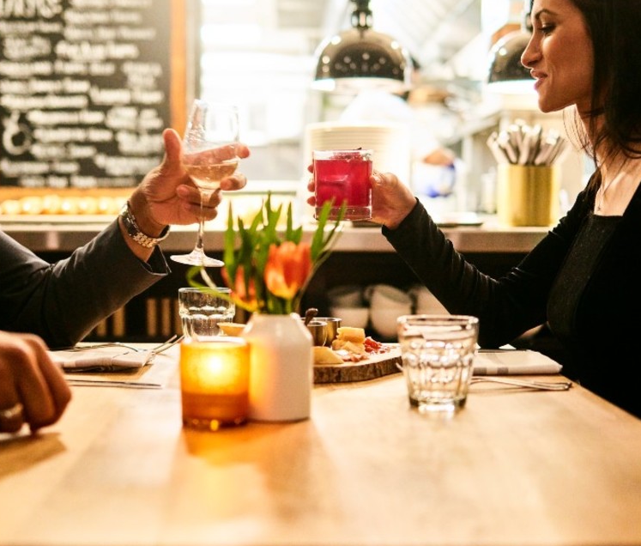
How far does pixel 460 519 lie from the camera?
0.78 metres

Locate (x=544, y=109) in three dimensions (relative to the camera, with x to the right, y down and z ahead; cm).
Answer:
(48, -35, 197)

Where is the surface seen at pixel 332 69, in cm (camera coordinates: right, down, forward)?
(4, -67, 299)

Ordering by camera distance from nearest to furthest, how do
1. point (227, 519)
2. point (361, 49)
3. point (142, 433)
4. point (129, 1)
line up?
point (227, 519) < point (142, 433) < point (361, 49) < point (129, 1)

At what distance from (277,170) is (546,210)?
373 inches

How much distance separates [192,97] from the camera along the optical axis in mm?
4099

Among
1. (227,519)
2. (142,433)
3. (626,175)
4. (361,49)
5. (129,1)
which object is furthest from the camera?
(129,1)

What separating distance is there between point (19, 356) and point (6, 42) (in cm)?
344

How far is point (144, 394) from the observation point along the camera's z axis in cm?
130

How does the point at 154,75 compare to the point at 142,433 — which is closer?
the point at 142,433

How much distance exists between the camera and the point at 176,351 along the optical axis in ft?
5.51

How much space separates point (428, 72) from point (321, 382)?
293 inches

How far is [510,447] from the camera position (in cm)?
103

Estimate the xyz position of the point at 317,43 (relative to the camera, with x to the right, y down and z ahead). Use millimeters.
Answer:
(-37, -2588, 10134)

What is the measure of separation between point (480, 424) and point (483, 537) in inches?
16.1

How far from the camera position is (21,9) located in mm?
3964

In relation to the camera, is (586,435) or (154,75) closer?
(586,435)

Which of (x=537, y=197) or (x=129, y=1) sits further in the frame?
(x=129, y=1)

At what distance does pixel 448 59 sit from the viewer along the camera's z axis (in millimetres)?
8236

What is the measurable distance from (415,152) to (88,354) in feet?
14.1

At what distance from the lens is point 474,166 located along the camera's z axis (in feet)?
26.4

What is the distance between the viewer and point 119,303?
5.66ft

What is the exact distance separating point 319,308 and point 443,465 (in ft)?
7.14
